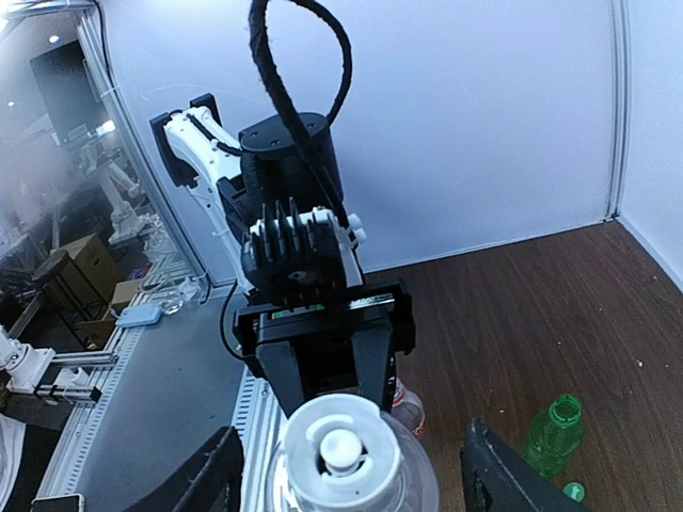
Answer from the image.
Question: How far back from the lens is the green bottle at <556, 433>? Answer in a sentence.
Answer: I'd say 27.9 cm.

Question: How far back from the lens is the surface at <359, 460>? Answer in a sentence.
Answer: I'd say 7.4 cm.

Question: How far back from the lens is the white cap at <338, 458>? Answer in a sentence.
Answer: I'd say 7.4 cm.

